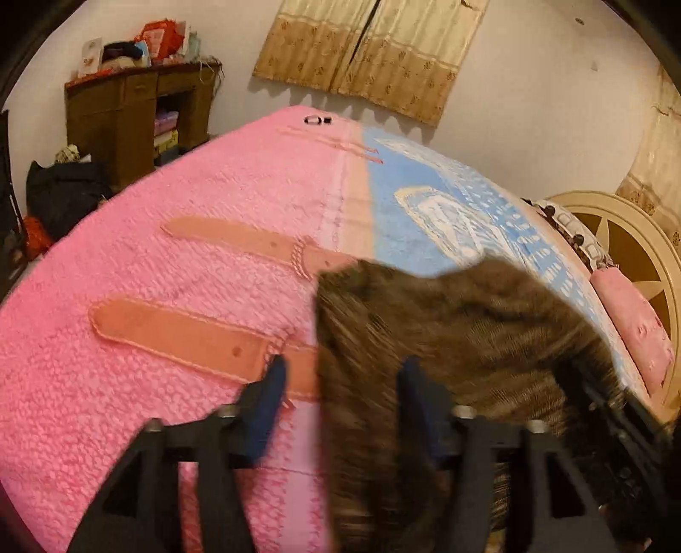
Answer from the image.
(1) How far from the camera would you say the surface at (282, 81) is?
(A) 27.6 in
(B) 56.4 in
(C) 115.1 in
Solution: (B) 56.4 in
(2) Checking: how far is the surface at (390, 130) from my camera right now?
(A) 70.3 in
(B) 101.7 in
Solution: (A) 70.3 in
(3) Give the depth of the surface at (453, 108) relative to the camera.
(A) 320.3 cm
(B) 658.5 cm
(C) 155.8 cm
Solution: (C) 155.8 cm
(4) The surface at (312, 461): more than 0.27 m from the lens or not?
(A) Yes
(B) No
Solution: (B) No
